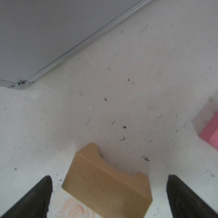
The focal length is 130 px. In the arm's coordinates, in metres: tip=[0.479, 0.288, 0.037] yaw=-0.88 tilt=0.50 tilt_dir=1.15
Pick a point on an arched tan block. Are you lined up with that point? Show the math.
Arched tan block: pixel (106, 188)
Spot straight below the gripper: (108, 183)
Gap right in the picture ≈ -0.001 m
Gap up in the picture ≈ -0.004 m
Picture right, in the arm's axes = (cos(yaw), sin(yaw)) = (cos(-0.88), sin(-0.88)) = (0.637, -0.771)
Picture up, in the arm's axes = (-sin(yaw), cos(yaw)) = (0.771, 0.637)
Move = gap right × picture right + gap up × picture up = -0.001 × (0.637, -0.771) + (-0.004) × (0.771, 0.637) = (-0.004, -0.002) m
Goal = tip + move = (0.479, 0.288) + (-0.004, -0.002) = (0.475, 0.286) m
Distance to move = √((-0.004)² + (-0.002)²) = 0.004 m
Lined up (within 0.02 m)? 0.004 < 0.02, so yes
